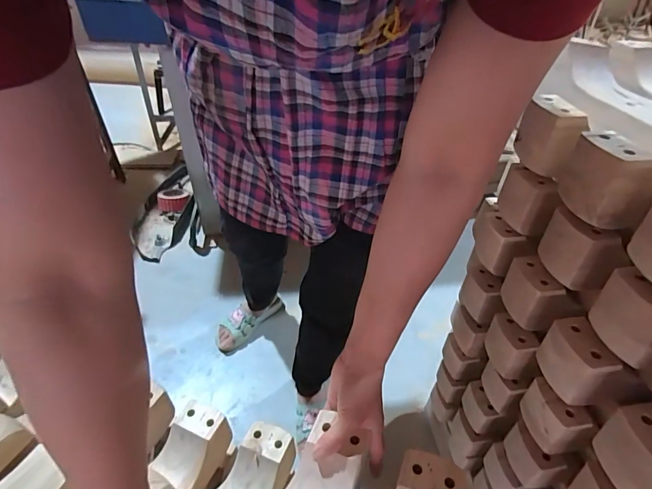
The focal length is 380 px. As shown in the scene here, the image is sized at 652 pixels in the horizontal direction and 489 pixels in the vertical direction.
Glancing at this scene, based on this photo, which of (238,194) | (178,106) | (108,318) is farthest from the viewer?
(178,106)

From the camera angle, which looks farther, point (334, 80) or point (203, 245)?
point (203, 245)

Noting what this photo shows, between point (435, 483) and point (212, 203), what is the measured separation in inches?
44.43

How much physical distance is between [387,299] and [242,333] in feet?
2.665

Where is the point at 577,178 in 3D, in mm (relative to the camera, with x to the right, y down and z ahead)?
(249, -66, 355)

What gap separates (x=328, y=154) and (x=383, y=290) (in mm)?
176

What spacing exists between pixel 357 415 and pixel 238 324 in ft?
2.538

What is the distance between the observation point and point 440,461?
1.212 feet

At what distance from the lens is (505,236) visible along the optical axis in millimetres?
499

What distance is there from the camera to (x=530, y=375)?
20.10 inches

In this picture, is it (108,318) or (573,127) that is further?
(573,127)

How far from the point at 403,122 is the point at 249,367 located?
0.865 meters

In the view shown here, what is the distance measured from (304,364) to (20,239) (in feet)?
2.439

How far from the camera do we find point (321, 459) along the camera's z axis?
0.383 m

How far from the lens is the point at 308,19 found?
0.203 m

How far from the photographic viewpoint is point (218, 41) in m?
0.264

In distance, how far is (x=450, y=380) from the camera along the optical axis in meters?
0.705

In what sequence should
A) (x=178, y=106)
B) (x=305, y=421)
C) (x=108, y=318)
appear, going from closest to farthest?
(x=108, y=318), (x=305, y=421), (x=178, y=106)

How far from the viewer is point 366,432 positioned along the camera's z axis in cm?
39.8

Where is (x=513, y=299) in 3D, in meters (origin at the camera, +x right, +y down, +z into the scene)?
(0.242, 0.071, 0.465)

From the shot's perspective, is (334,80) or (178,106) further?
(178,106)

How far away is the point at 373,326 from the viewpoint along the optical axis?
377 millimetres

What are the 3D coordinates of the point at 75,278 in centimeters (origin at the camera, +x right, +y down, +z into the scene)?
(-15.8, 2.2, 25.3)
